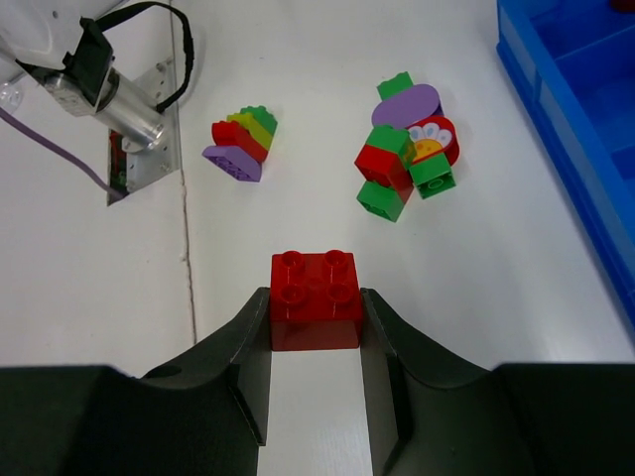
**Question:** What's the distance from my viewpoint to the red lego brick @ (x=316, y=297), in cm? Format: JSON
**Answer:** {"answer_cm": 13.3}

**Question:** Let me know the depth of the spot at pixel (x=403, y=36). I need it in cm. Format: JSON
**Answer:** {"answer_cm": 41.6}

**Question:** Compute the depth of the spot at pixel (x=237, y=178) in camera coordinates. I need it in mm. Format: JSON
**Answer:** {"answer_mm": 445}

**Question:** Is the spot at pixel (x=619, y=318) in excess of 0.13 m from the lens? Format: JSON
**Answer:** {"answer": true}

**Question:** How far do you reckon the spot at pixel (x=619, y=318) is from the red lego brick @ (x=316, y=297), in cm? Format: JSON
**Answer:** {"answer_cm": 24.8}

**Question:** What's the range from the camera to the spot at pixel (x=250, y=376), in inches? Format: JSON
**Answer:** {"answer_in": 3.6}

